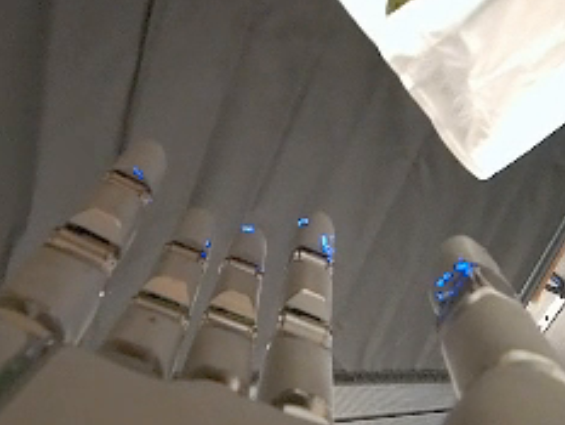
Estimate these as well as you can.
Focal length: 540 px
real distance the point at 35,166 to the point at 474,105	506mm.
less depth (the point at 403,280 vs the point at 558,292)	The point at 403,280.
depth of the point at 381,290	861mm.
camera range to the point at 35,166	570mm.
